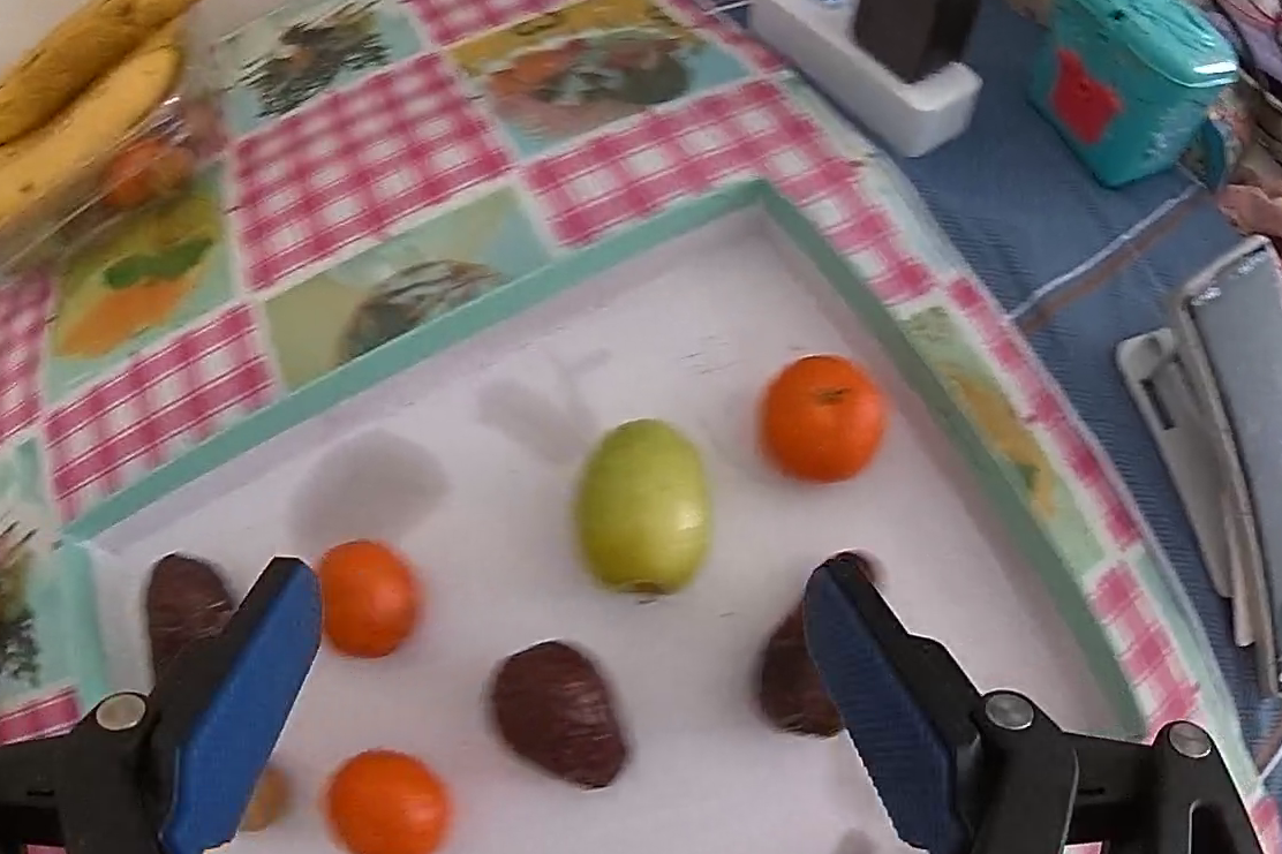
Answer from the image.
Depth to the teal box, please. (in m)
0.225 metres
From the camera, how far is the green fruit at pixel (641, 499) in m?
0.183 metres
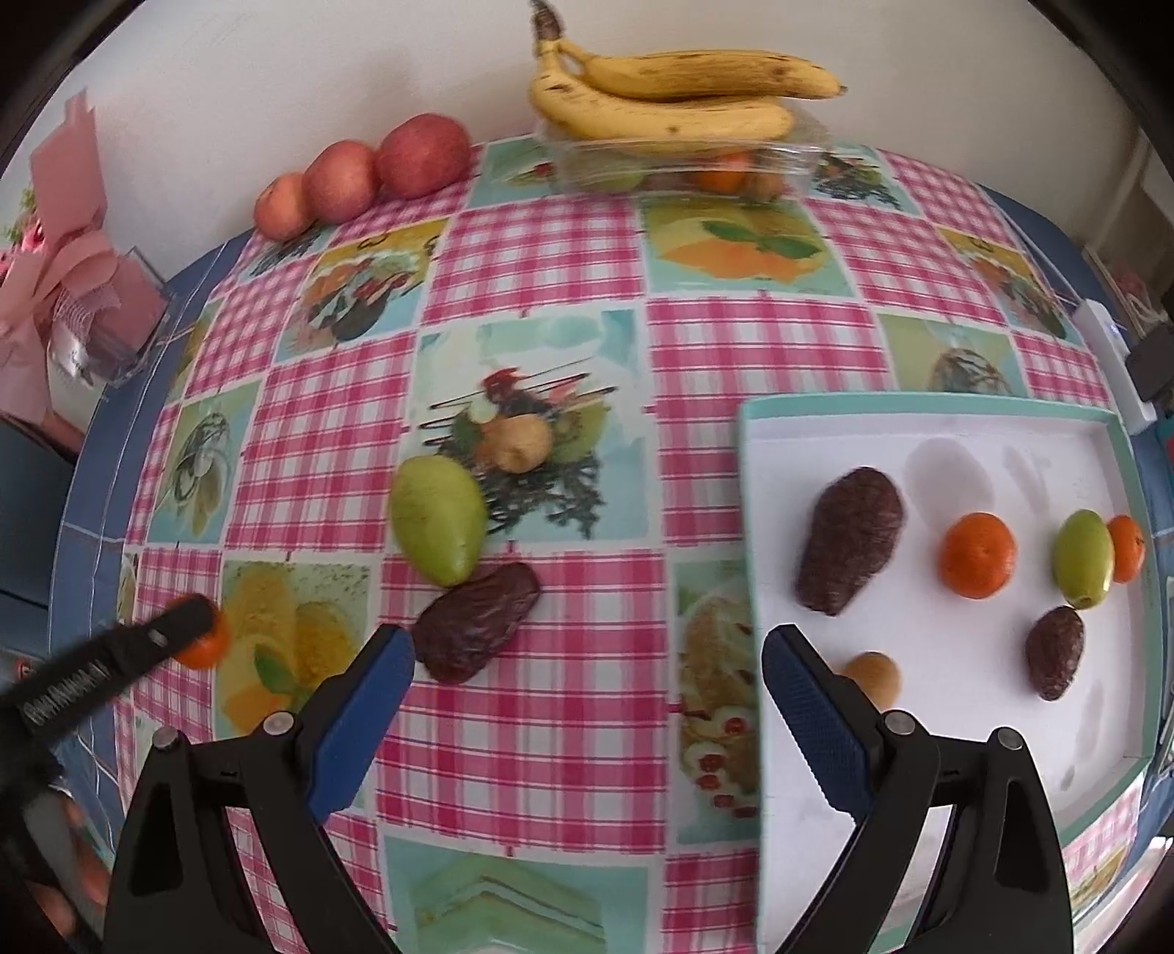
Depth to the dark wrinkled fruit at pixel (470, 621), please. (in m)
0.148 metres
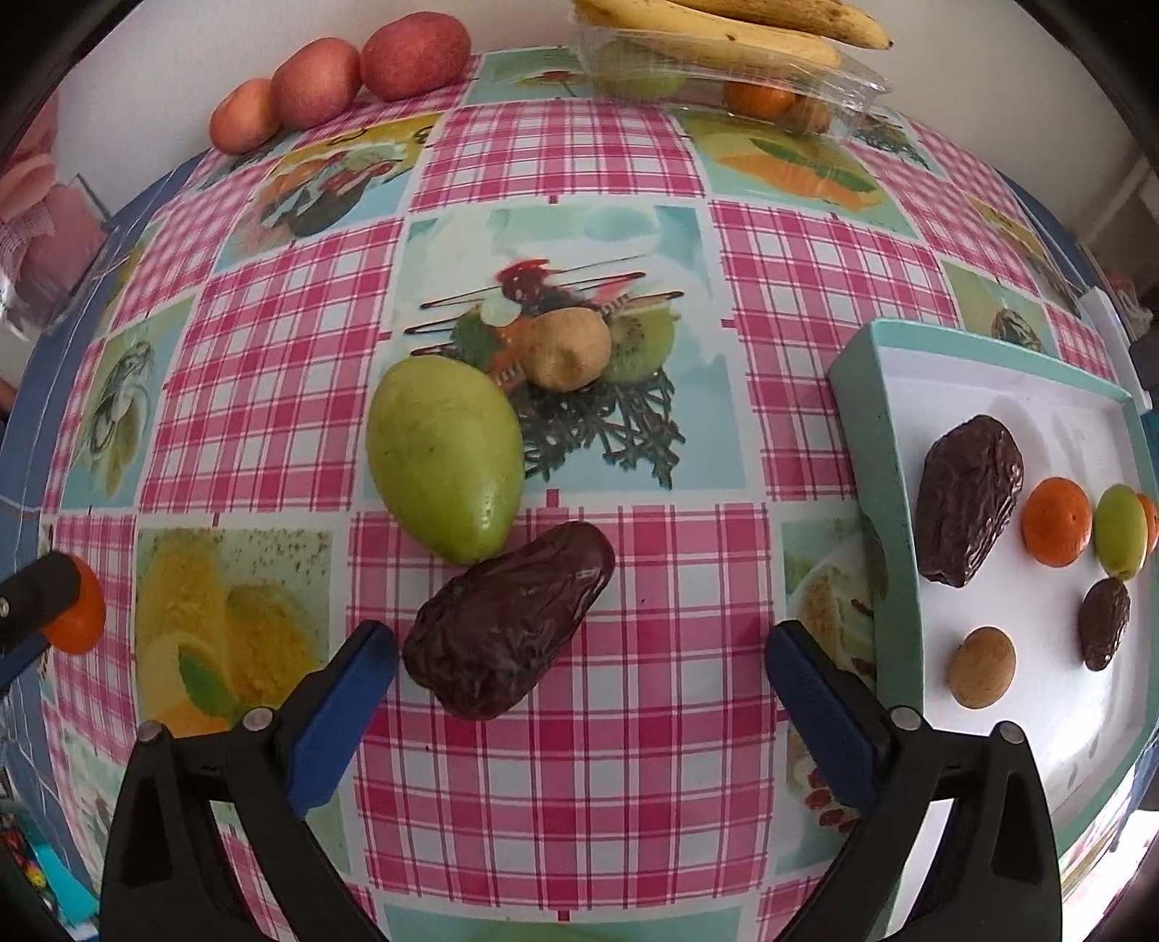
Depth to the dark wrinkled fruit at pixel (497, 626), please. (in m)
0.088 metres
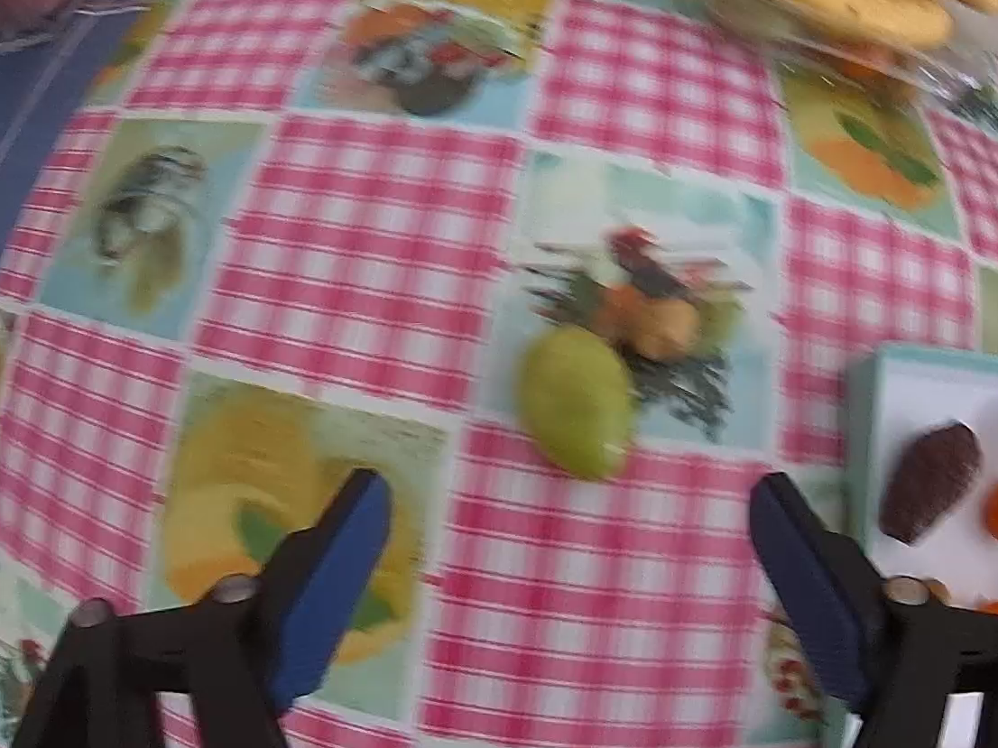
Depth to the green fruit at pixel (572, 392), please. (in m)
0.174 metres
